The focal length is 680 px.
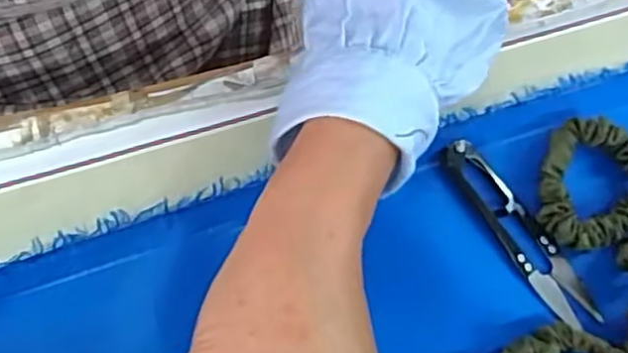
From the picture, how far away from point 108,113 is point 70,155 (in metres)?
0.029

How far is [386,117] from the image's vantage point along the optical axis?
253 mm

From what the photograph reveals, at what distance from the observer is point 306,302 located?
0.717 ft

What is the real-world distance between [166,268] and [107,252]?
0.028 metres

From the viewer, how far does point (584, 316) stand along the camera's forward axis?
1.140 feet

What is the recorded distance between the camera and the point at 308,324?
0.710ft

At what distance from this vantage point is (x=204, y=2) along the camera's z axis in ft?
1.398

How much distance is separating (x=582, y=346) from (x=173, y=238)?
190mm

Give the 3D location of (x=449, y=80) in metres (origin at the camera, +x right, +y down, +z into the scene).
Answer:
(0.054, -0.040, 0.283)

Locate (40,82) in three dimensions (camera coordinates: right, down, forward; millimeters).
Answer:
(-166, -57, 392)

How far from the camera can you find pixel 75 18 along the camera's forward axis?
371 mm

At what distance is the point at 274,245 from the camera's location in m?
0.227

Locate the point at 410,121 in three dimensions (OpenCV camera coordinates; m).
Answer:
(0.035, -0.021, 0.261)

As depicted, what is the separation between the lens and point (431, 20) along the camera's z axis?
275 millimetres

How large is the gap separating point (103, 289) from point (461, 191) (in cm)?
17.7

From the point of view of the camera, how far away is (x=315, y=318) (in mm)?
219
